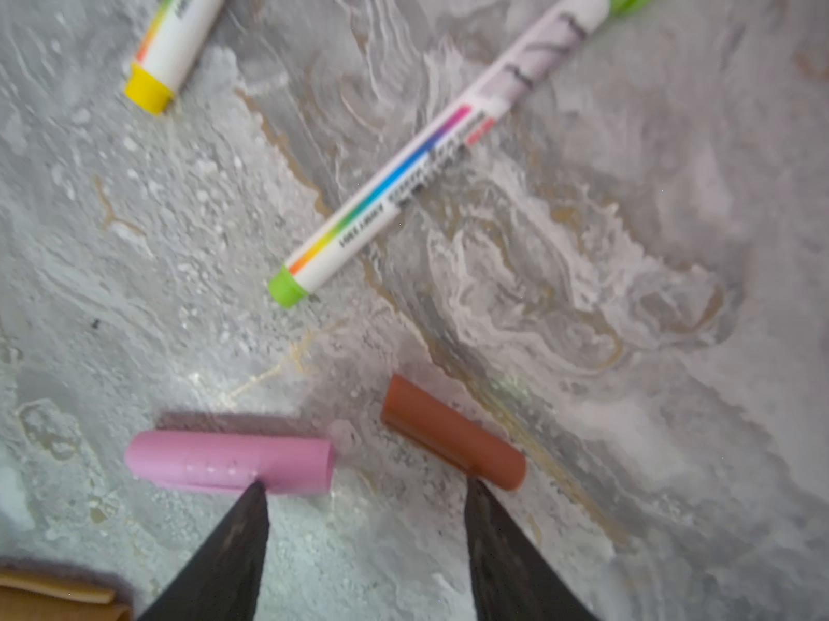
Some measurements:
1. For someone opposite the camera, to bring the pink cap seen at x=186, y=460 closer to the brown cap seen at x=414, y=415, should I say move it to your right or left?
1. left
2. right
1.
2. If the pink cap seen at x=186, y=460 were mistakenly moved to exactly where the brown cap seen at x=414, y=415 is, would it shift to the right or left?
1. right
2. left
1.
